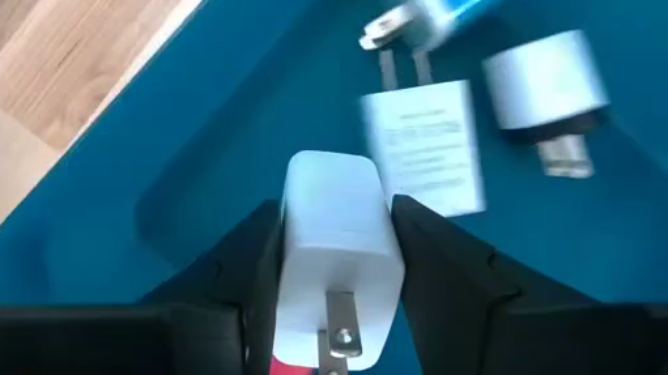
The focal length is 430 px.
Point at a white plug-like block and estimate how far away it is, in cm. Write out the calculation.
Location: (331, 233)
Edge pixels: (282, 259), (405, 268)
Apparent size = √((405 − 282)² + (268 − 259)²) = 123 px
Actual size ≈ 2.5 cm
Distance = focal length × actual size / apparent size = 430 × 2.5 / 123 = 8.7 cm
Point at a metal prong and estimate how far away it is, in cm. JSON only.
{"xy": [337, 342], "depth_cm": 8.2}
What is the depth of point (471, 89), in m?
0.17
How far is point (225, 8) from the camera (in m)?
0.12
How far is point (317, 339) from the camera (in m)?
0.09
